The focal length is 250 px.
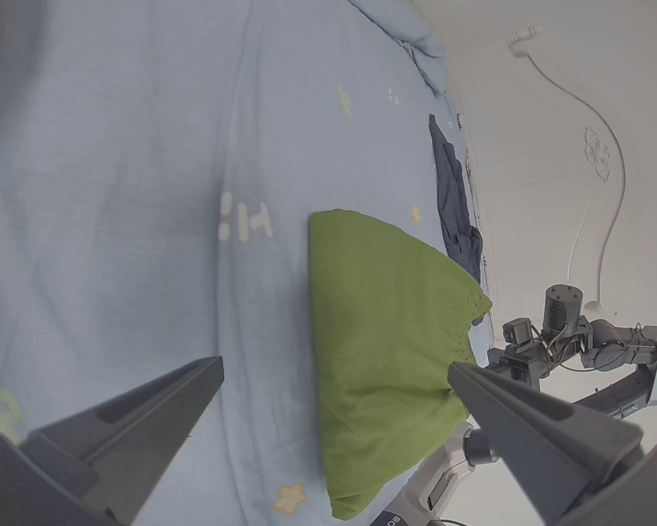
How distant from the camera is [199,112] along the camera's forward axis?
147 mm

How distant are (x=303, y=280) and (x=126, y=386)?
0.493 feet

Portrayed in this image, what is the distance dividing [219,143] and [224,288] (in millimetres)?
106

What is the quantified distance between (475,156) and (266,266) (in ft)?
3.624

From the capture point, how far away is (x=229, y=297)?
0.162 meters

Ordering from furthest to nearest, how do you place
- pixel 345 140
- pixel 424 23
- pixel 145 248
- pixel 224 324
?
pixel 424 23, pixel 345 140, pixel 224 324, pixel 145 248

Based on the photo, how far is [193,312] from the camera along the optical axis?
0.142m

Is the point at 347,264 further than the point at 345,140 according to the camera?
No

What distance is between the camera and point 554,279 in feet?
2.317

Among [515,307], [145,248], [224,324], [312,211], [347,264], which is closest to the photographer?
[145,248]

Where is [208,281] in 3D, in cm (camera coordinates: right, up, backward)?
(-7.8, -1.3, -15.1)

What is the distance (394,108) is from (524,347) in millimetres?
473

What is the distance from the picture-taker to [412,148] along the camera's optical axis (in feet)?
1.465

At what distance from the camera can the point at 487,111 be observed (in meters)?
0.850

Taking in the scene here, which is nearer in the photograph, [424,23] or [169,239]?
[169,239]

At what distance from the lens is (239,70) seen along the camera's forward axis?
0.171m

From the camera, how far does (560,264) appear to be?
68.9 centimetres

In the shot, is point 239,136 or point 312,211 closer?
point 239,136

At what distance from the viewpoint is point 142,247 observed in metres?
0.122

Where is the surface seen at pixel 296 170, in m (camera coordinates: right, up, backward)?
(-0.030, 0.086, -0.216)

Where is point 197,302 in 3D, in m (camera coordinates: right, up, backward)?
(-0.083, -0.026, -0.144)

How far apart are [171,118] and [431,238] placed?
1.491 feet

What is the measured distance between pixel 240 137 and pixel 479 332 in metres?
0.854
